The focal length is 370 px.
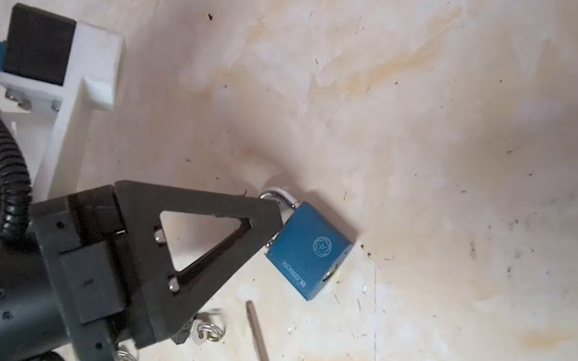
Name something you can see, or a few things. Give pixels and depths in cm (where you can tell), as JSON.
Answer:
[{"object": "blue padlock", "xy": [310, 250], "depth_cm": 19.2}, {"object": "key", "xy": [261, 359]}]

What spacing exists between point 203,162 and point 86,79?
0.10 meters

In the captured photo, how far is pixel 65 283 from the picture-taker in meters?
0.13

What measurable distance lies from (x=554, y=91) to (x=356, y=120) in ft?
0.28

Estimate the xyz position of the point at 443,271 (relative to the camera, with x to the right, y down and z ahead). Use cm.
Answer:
(7.0, 3.9, 16.7)

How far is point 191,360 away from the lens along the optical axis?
0.833ft

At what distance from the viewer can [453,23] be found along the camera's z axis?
179 millimetres

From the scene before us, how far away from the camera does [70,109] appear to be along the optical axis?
0.540 ft

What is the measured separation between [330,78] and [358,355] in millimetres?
140

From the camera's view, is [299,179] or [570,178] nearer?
[570,178]

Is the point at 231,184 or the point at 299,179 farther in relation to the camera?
the point at 231,184

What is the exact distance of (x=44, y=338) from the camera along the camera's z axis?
0.15m

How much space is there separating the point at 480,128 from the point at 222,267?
133 mm

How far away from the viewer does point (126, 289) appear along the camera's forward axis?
155 millimetres

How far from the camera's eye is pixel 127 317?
6.13 inches

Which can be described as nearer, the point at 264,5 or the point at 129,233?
the point at 129,233

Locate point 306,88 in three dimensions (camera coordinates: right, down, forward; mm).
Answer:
(10, -48, 222)

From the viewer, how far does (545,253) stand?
14.7 cm
